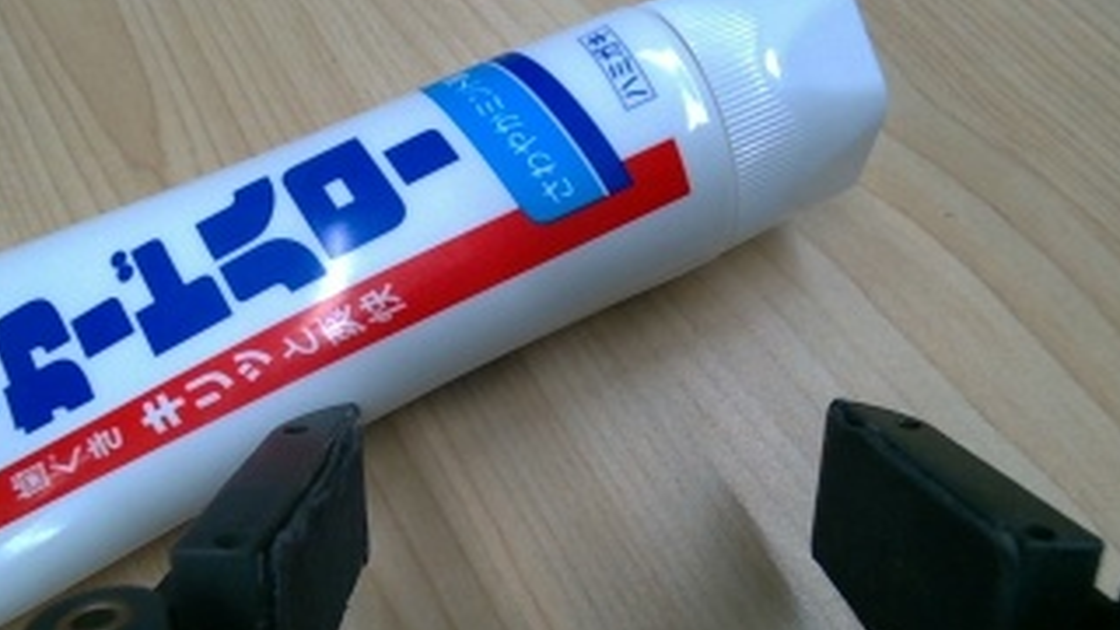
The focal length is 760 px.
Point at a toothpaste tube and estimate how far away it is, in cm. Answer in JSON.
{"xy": [78, 372], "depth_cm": 10.1}
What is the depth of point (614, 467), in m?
0.121
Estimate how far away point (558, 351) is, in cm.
12.7
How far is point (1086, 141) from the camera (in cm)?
14.7
